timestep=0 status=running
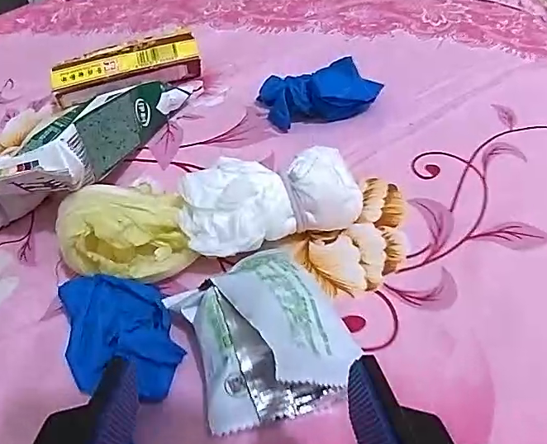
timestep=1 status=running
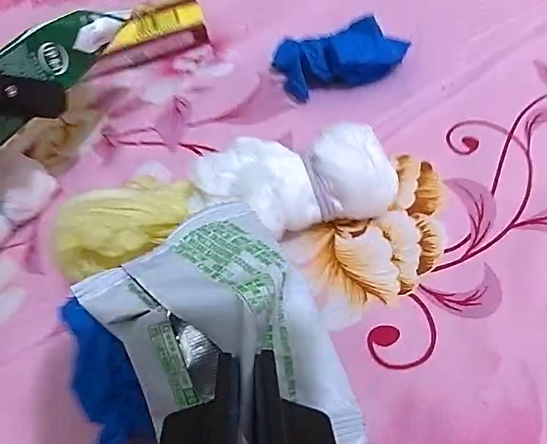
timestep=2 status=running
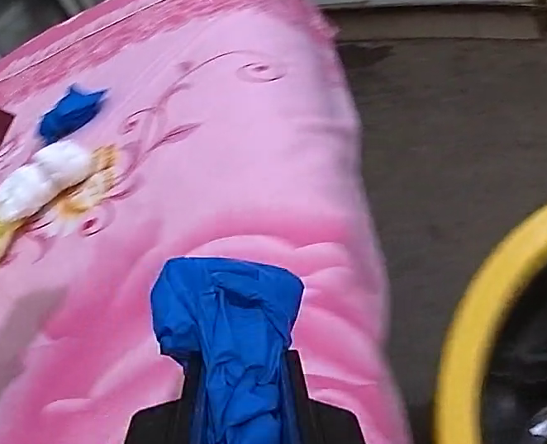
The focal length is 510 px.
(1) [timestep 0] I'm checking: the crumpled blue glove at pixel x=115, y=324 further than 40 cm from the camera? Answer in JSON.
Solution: {"answer": false}
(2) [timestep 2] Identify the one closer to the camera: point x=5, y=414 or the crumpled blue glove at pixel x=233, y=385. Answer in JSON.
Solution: {"answer": "crumpled blue glove at pixel x=233, y=385"}
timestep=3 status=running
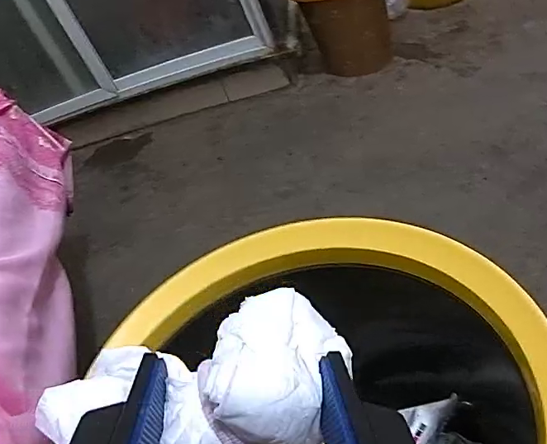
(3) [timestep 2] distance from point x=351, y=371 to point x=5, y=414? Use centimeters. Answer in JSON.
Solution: {"answer_cm": 19.9}
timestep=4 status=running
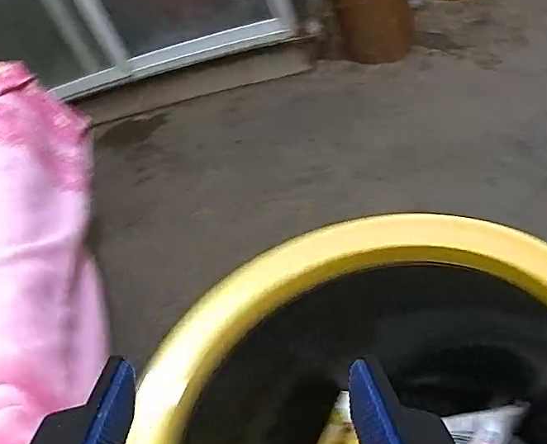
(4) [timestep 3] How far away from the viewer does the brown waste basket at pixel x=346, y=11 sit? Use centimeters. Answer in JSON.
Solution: {"answer_cm": 115.5}
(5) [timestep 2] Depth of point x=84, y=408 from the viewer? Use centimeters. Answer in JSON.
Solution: {"answer_cm": 23.4}
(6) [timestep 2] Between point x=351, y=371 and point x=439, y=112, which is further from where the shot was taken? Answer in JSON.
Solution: {"answer": "point x=439, y=112"}
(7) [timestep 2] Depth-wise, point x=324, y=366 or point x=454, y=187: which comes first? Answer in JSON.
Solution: {"answer": "point x=324, y=366"}
